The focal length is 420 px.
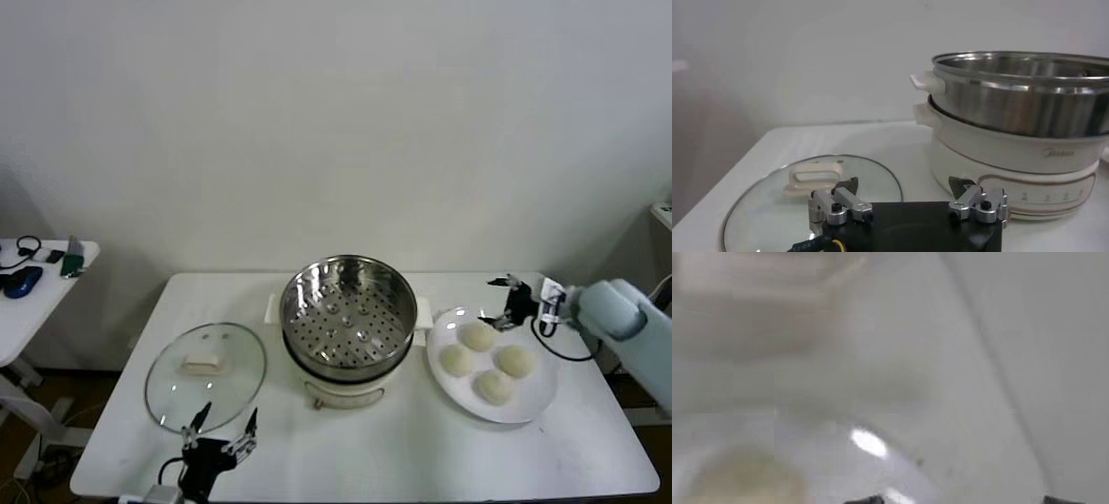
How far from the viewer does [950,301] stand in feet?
1.553

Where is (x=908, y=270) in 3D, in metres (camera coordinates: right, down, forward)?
(0.021, -0.116, 0.468)

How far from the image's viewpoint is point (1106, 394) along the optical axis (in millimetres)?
416

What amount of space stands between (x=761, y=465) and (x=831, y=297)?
0.171 metres

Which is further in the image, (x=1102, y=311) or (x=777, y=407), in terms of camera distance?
(x=1102, y=311)

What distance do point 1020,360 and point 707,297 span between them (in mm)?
318

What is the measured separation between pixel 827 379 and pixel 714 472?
117 millimetres

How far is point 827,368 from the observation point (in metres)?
0.386

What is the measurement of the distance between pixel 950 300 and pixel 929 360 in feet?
0.280

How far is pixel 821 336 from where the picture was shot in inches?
15.68

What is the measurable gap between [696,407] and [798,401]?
7.1 centimetres

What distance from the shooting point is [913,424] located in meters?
0.393

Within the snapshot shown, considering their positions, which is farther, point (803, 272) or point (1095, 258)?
point (1095, 258)

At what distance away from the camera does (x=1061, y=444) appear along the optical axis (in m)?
0.446

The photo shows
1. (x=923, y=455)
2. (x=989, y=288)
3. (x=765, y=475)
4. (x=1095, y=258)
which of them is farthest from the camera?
(x=989, y=288)

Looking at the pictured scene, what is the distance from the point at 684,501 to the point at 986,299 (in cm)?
36.5

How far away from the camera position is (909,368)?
417 mm

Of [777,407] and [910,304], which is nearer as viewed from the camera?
[777,407]

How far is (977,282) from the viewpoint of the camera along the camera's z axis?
0.501 m

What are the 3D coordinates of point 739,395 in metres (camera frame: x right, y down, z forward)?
(-0.111, 0.014, 0.332)

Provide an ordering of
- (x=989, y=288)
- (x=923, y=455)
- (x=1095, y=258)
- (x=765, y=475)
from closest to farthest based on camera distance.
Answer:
(x=765, y=475), (x=923, y=455), (x=1095, y=258), (x=989, y=288)

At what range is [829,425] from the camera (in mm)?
354

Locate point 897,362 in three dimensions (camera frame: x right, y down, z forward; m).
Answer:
(0.008, -0.015, 0.416)
